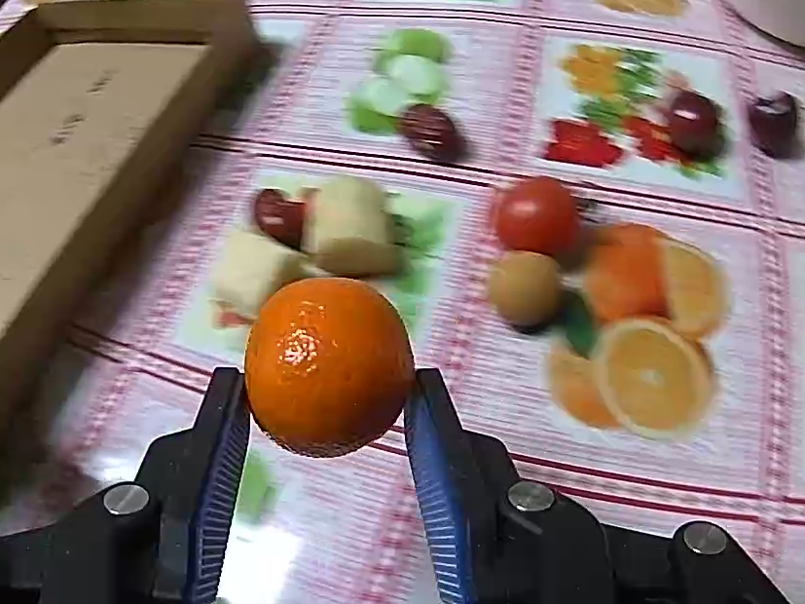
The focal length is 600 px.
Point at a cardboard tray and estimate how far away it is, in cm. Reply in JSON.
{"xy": [6, 196], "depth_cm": 31.2}
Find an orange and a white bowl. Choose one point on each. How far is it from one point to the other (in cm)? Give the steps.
Orange: at (331, 362), depth ≈ 10.3 cm
White bowl: at (785, 19), depth ≈ 24.1 cm
Difference across the image ≈ 28.8 cm
Depth difference = 24.1 − 10.3 = 13.8 cm
Straight-line distance = √(difference across the image² + depth difference²) = √(28.8² + 13.8²) = 31.9 cm
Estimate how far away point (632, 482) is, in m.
0.162
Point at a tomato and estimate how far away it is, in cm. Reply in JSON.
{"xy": [536, 213], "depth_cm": 20.7}
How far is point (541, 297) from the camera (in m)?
0.195
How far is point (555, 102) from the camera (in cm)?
27.4
